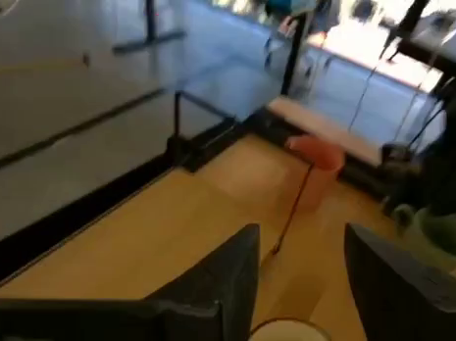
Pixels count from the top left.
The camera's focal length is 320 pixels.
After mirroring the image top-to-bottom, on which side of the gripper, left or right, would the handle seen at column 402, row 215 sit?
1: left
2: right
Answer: 2: right
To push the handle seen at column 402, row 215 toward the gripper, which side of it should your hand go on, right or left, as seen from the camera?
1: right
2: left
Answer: 1: right
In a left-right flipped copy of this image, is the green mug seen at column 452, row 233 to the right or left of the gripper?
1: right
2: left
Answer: 2: left
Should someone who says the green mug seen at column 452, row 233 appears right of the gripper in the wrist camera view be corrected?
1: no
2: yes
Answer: 1: no
